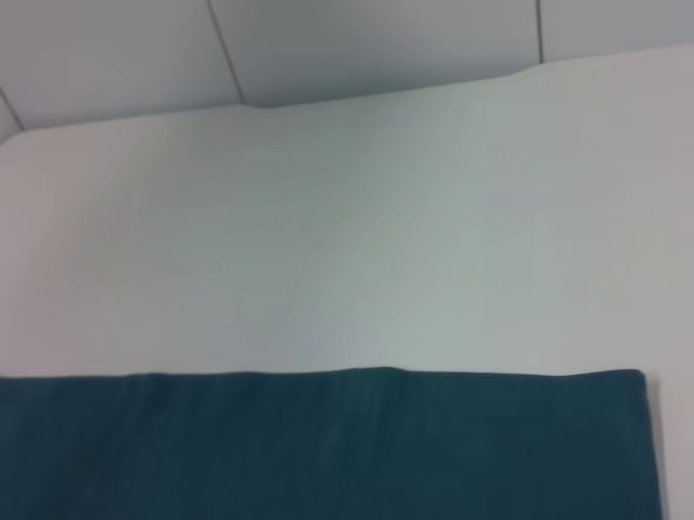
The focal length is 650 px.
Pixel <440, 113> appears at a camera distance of 0.76 meters.
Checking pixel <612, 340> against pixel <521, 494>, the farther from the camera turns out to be pixel <612, 340>.
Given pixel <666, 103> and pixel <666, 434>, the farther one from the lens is pixel <666, 103>.
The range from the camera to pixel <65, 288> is 0.65 meters.
